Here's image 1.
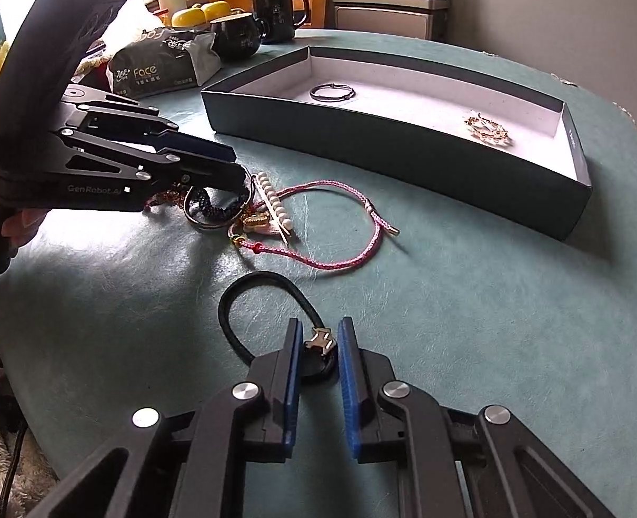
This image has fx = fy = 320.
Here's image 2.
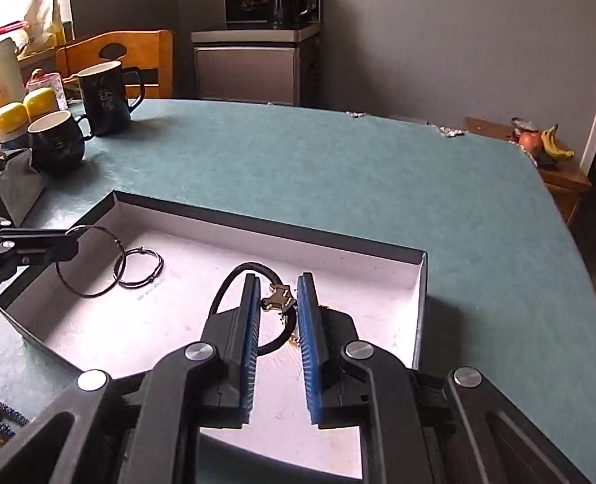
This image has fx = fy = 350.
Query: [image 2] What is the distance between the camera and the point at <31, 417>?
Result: 16.8 cm.
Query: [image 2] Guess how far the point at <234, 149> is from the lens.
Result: 46.1 cm.
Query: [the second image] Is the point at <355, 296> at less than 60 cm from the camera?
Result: Yes.
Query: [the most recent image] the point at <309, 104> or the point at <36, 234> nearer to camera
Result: The point at <36, 234>.
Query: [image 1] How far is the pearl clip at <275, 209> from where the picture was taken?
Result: 17.6 cm.
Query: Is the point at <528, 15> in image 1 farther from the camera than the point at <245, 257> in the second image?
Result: Yes.
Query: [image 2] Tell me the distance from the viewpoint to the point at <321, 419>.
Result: 6.8 cm.
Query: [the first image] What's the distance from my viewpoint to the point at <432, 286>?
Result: 14.6 cm.
